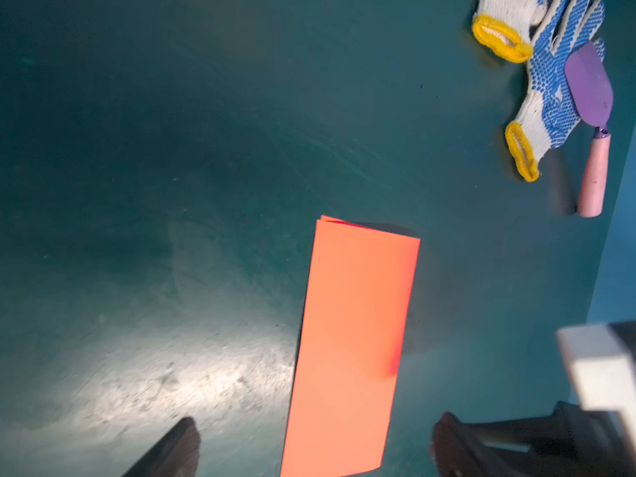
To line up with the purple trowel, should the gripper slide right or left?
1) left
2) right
2
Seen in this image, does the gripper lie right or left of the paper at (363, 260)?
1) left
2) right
1
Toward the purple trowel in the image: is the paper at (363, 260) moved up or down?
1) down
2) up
2
